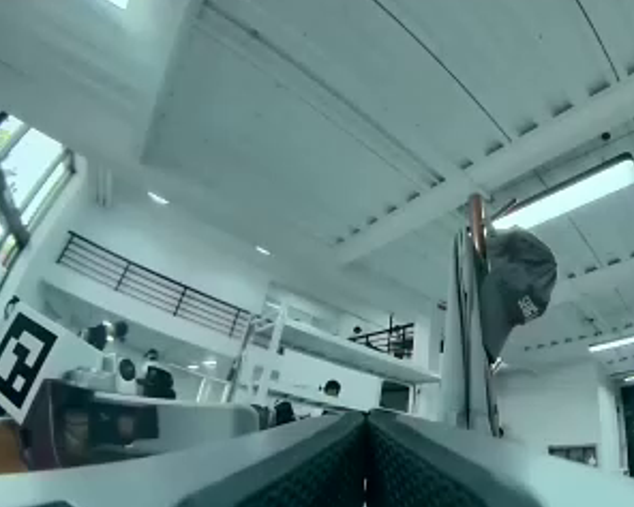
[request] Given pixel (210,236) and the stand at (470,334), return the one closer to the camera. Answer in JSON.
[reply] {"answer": "stand at (470,334)"}
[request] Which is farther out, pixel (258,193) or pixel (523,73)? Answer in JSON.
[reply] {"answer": "pixel (258,193)"}
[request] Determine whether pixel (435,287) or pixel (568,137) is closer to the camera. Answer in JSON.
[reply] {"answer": "pixel (568,137)"}
